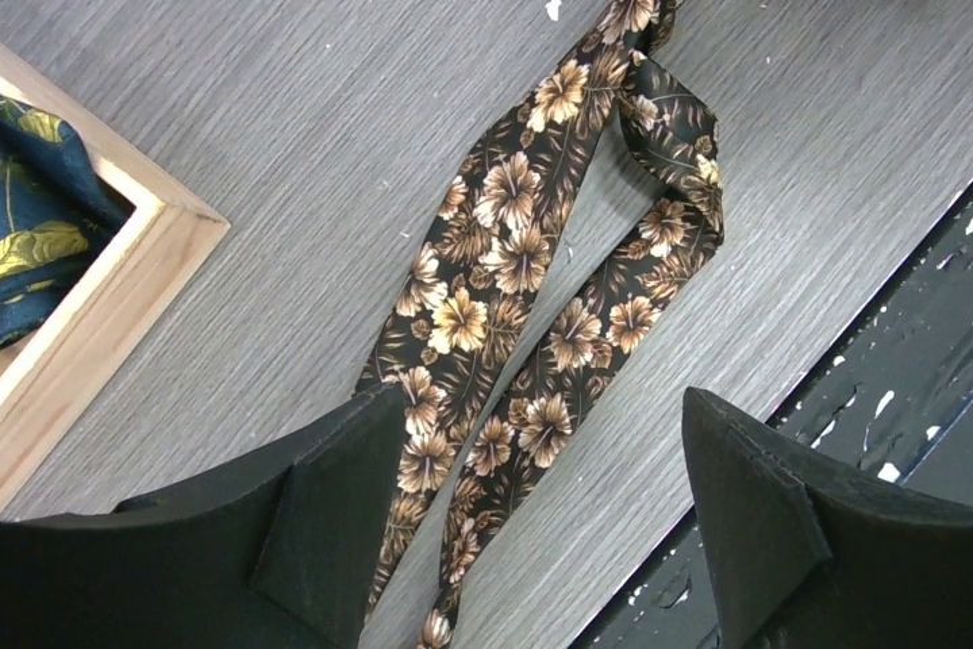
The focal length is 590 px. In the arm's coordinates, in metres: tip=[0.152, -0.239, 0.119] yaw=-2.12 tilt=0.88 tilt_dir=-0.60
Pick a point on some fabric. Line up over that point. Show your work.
Fabric: at (445, 344)
Where the gripper would land: (530, 372)
Error right in the picture: about -0.036 m
Error up in the picture: about 0.012 m
Picture right, in the arm's axes = (cos(yaw), sin(yaw)) = (cos(-2.12), sin(-2.12)) = (-0.522, -0.853)
Picture up, in the arm's axes = (-sin(yaw), cos(yaw)) = (0.853, -0.522)
Move = error right * picture right + error up * picture up = -0.036 * (-0.522, -0.853) + 0.012 * (0.853, -0.522) = (0.029, 0.024) m
New position = tip + move = (0.152, -0.239) + (0.029, 0.024) = (0.181, -0.215) m
Length of the move = sqrt(0.029^2 + 0.024^2) = 0.038 m
Lined up to begin with (within 0.02 m)? 0.038 >= 0.02, so no
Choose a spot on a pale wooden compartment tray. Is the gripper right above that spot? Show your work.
Pale wooden compartment tray: at (43, 377)
Where the gripper would land: (530, 372)
Error right in the picture: about -0.175 m
Error up in the picture: about 0.001 m
Picture right, in the arm's axes = (cos(yaw), sin(yaw)) = (cos(-2.12), sin(-2.12)) = (-0.522, -0.853)
Picture up, in the arm's axes = (-sin(yaw), cos(yaw)) = (0.853, -0.522)
Move = error right * picture right + error up * picture up = -0.175 * (-0.522, -0.853) + 0.001 * (0.853, -0.522) = (0.092, 0.149) m
New position = tip + move = (0.152, -0.239) + (0.092, 0.149) = (0.244, -0.090) m
Length of the move = sqrt(0.092^2 + 0.149^2) = 0.175 m
Lined up (within 0.02 m)? 0.175 >= 0.02, so no
